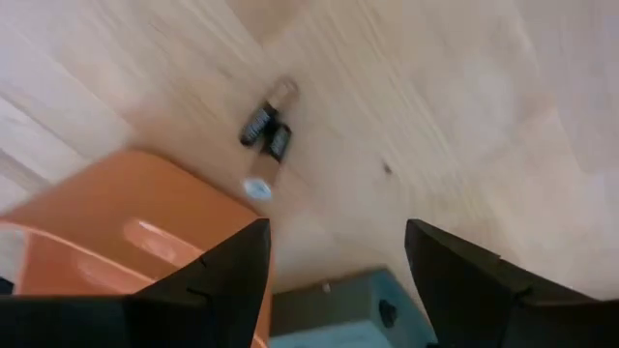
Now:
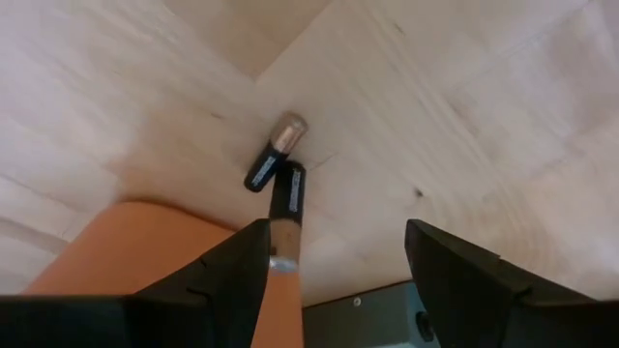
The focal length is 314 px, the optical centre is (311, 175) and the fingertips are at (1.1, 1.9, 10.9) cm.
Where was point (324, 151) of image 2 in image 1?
[309, 116]
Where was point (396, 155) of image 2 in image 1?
[370, 127]
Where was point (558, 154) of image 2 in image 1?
[501, 140]
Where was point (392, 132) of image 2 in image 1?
[367, 104]
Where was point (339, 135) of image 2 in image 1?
[324, 102]
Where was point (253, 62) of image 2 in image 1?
[263, 28]
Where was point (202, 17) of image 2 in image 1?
out of view
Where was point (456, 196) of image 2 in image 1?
[420, 176]
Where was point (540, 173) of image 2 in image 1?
[488, 157]
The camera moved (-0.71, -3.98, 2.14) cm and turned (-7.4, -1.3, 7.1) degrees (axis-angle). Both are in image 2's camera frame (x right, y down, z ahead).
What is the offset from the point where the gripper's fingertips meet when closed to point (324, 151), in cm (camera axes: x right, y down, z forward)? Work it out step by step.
In image 1: (309, 116)
Lens distortion: small
Corrected for the turn = (309, 116) rotated by (7.4, 1.3, -7.1) degrees = (306, 73)
Shift in y = 73 - 151 = -78 px
Pixels from centre = 73 - 175 = -102 px
Depth = (focal length * move down - pixels from centre * move ahead) / shift = (314 * (-3.98) - (-102) * 2.14) / (-78) = (-1249.72 - (-218.28)) / (-78) = -1031.44 / (-78) = 13.2 cm
Right of the camera = (x - centre x) * depth / focal length = (324 - 311) * 13.2 / 314 = 0.5 cm
Down from the camera = (y - centre y) * depth / focal length = (151 - 175) * 13.2 / 314 = -1.0 cm
From the fingertips = (right, down, depth) - fingertips = (0.5, -1.0, 13.2) - (1.1, 1.9, 10.9) = (-0.6, -2.9, 2.3) cm
Between the fingers? no
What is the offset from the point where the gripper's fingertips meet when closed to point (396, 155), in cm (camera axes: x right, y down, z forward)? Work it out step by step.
In image 1: (370, 127)
Lens distortion: small
Corrected for the turn = (370, 127) rotated by (7.4, 1.3, -7.1) degrees = (370, 76)
Shift in y = 76 - 155 = -79 px
Pixels from centre = 76 - 175 = -99 px
Depth = (focal length * move down - pixels from centre * move ahead) / shift = (314 * (-3.98) - (-99) * 2.14) / (-79) = (-1249.72 - (-211.86)) / (-79) = -1037.86 / (-79) = 13.1 cm
Right of the camera = (x - centre x) * depth / focal length = (396 - 311) * 13.1 / 314 = 3.5 cm
Down from the camera = (y - centre y) * depth / focal length = (155 - 175) * 13.1 / 314 = -0.8 cm
From the fingertips = (right, down, depth) - fingertips = (3.5, -0.8, 13.1) - (1.1, 1.9, 10.9) = (2.4, -2.7, 2.2) cm
Between the fingers? no
